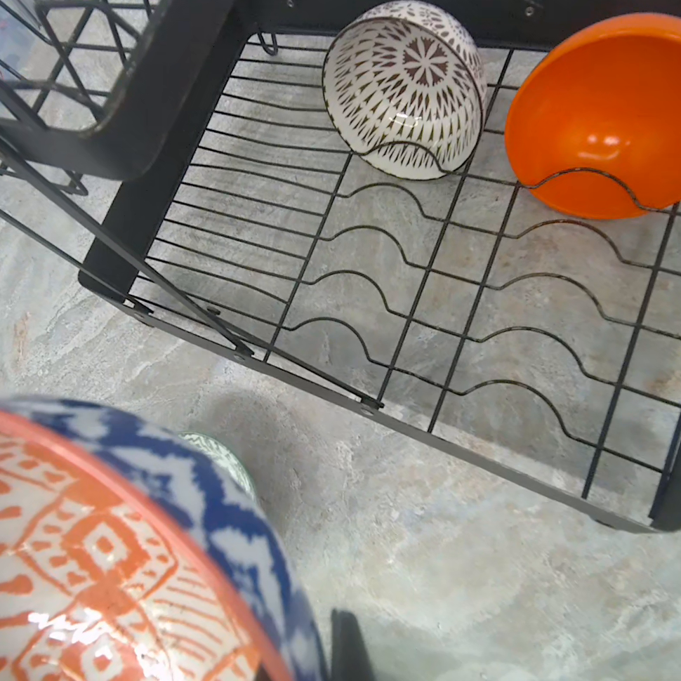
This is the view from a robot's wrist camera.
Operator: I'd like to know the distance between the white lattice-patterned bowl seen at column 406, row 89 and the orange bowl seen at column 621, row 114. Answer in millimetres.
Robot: 140 millimetres
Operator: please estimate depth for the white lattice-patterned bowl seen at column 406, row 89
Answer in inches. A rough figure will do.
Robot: 13 inches
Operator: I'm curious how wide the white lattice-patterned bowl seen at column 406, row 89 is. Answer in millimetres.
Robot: 111 millimetres
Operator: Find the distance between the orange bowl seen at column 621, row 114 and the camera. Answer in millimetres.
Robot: 275 millimetres
